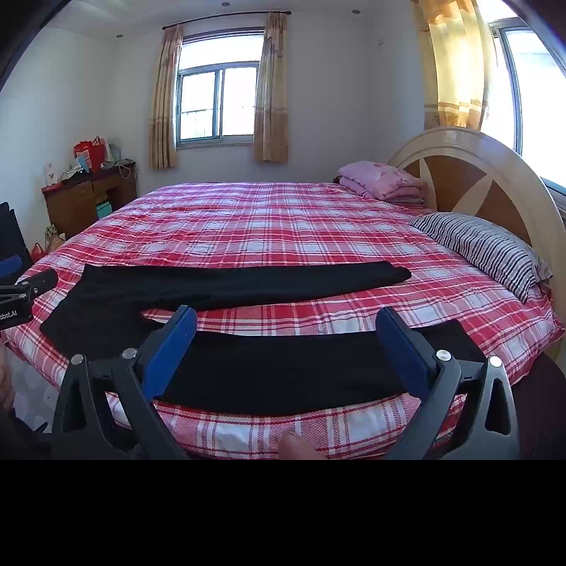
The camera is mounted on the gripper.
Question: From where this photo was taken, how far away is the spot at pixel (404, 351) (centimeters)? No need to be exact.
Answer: 8 cm.

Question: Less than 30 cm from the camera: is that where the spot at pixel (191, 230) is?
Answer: No.

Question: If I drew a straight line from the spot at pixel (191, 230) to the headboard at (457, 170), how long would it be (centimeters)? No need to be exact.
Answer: 135 cm.

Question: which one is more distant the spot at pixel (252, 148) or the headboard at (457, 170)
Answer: The spot at pixel (252, 148).

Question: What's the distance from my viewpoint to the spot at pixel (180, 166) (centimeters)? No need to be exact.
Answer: 223 cm.

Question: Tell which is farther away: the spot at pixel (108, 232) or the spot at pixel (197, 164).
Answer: The spot at pixel (197, 164).

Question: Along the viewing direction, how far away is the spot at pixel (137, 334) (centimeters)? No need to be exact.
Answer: 29 cm.

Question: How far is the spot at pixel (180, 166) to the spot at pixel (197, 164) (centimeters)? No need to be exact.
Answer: 23 cm.

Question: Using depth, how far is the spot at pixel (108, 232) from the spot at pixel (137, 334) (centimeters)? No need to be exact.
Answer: 59 cm.

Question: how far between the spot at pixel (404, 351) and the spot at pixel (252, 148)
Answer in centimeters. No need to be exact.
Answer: 244 cm.

